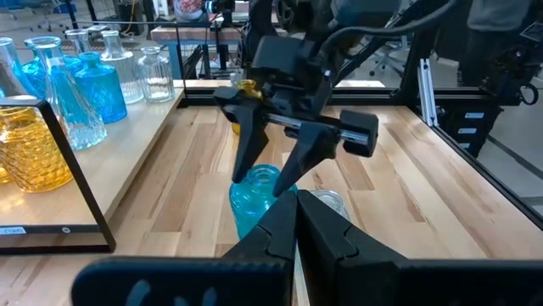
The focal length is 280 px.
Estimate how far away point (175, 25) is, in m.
1.493
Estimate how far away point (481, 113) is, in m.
0.663
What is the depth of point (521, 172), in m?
1.789
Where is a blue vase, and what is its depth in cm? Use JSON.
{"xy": [253, 199], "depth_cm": 26.2}
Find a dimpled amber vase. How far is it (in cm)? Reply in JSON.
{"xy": [32, 161], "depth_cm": 30.8}
